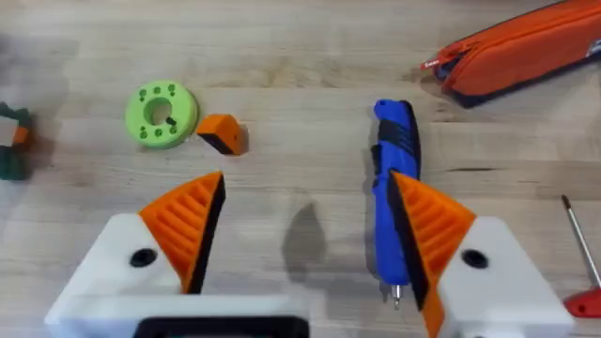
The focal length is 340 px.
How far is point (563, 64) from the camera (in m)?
0.384
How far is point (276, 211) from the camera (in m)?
0.411
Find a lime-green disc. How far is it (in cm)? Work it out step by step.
Location: (163, 134)
Opposite edges: (136, 139), (186, 89)
Apparent size = √((186 - 136)² + (139 - 89)²) = 71 px
True size ≈ 8.8 cm
Distance from the camera = focal length · true size / apparent size = 340 · 8.8 / 71 = 42.1 cm
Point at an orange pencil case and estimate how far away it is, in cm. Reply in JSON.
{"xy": [543, 42], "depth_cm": 33.9}
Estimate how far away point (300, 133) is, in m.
0.430
